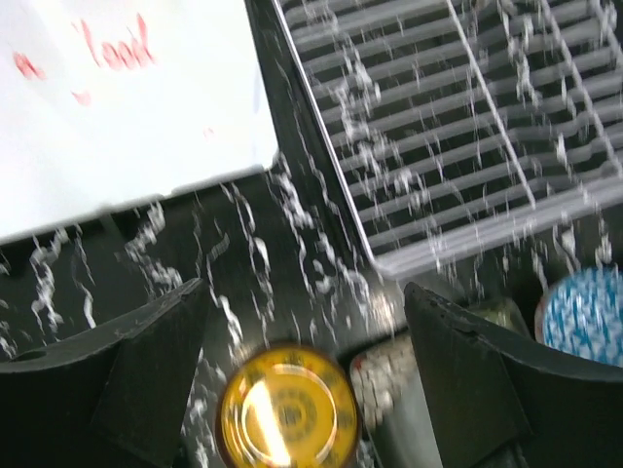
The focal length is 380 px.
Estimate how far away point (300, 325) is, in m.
0.410
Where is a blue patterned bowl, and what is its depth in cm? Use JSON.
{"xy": [582, 314], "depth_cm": 36.8}
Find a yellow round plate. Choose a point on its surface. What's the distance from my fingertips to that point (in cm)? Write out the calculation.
Where the fingertips would meet: at (308, 286), depth ≈ 14.9 cm
Yellow round plate: at (288, 407), depth ≈ 39.5 cm
Forward = object depth - fingertip depth = 39.5 - 14.9 = 24.6 cm
Right of the fingertips ≈ -2.3 cm
Down from the fingertips ≈ 15.8 cm
Distance = sqrt(forward^2 + right^2 + down^2) = sqrt(24.6^2 + (-2.3)^2 + 15.8^2) = 29.3 cm
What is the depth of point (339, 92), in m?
0.447
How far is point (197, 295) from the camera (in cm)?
13.1
